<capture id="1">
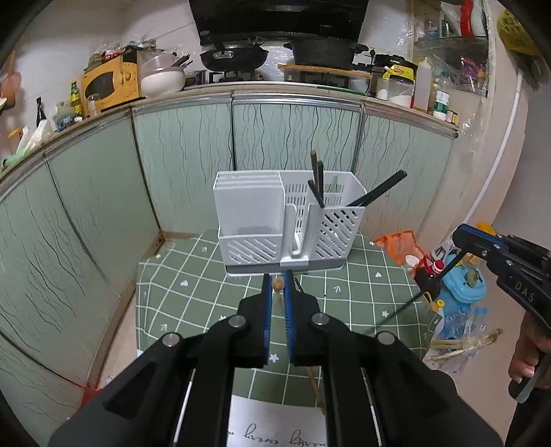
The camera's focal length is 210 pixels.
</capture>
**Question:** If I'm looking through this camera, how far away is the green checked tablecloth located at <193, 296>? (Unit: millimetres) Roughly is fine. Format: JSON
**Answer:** {"result_mm": 361}

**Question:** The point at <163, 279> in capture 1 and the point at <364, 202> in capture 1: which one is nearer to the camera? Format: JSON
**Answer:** {"result": "point at <364, 202> in capture 1"}

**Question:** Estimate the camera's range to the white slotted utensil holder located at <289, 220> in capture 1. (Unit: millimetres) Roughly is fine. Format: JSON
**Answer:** {"result_mm": 329}

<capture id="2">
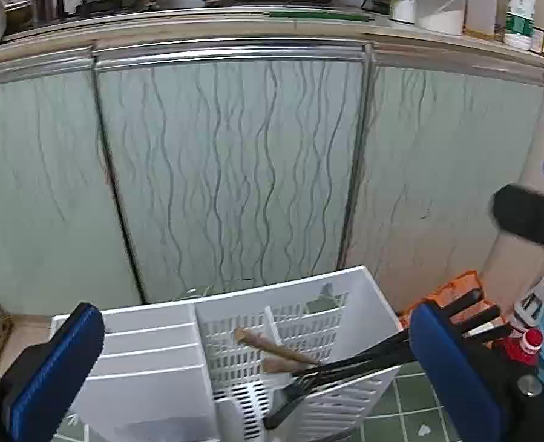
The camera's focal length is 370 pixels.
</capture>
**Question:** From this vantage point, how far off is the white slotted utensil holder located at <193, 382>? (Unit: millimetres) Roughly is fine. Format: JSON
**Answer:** {"result_mm": 212}

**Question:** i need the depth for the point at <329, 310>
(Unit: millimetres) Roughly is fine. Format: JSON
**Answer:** {"result_mm": 306}

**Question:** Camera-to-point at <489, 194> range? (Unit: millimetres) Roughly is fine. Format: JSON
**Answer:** {"result_mm": 743}

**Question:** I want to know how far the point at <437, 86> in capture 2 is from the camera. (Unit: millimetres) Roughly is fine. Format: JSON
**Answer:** {"result_mm": 584}

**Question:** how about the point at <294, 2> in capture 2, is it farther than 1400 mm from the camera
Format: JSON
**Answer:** {"result": false}

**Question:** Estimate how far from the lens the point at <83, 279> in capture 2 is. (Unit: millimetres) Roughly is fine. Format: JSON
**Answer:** {"result_mm": 789}

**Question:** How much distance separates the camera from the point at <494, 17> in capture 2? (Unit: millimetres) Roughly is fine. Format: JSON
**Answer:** {"result_mm": 582}

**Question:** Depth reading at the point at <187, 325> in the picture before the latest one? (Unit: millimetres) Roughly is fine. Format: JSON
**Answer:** {"result_mm": 314}

